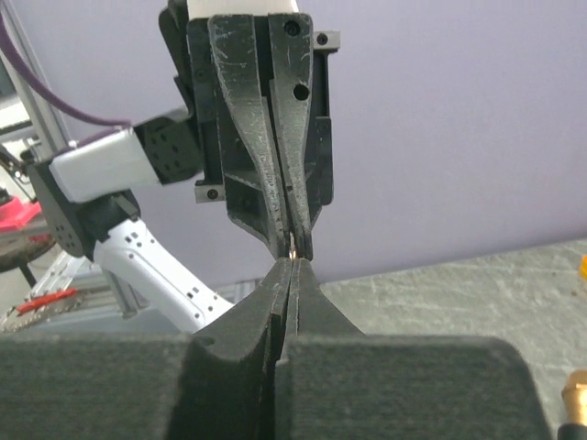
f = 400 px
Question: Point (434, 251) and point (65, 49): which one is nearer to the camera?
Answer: Point (65, 49).

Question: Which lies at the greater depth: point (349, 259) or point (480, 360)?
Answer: Point (349, 259).

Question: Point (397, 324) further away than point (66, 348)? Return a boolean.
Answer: True

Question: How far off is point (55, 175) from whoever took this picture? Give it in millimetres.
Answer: Around 448 mm.

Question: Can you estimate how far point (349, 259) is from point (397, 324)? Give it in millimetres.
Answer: Around 185 mm.

